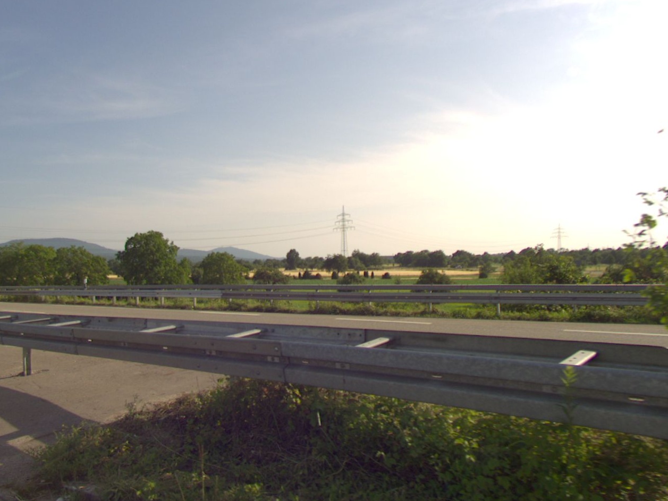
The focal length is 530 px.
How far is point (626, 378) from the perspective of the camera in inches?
103

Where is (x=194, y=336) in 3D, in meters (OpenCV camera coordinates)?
(-3.06, 1.82, 11.18)

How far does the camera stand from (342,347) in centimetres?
934

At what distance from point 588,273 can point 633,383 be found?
63.0ft

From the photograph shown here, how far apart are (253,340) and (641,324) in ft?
32.6

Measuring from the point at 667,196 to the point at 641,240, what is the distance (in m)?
0.21

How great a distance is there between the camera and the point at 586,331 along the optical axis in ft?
39.7

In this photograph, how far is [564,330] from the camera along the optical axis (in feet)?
41.4

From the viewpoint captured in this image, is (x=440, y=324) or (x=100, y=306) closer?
(x=440, y=324)

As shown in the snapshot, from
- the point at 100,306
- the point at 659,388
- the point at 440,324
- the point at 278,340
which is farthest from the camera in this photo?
the point at 100,306

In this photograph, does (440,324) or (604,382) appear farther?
(440,324)

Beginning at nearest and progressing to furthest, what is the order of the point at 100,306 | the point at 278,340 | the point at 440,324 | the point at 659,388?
the point at 659,388 → the point at 278,340 → the point at 440,324 → the point at 100,306

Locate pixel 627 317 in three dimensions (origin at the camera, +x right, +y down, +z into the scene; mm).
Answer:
(7629, 1762, 14951)

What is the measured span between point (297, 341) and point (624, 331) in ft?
23.4

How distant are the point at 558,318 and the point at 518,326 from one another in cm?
249

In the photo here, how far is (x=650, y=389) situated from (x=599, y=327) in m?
12.0

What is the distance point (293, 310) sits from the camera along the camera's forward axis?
2165 cm

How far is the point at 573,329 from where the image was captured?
12962mm

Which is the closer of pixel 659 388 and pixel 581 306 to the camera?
pixel 659 388

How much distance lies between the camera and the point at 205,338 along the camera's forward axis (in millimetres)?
10741

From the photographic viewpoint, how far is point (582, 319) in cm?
1516

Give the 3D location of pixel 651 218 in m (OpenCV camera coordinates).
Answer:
(1.49, -0.15, 2.74)

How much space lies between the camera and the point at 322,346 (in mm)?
9484
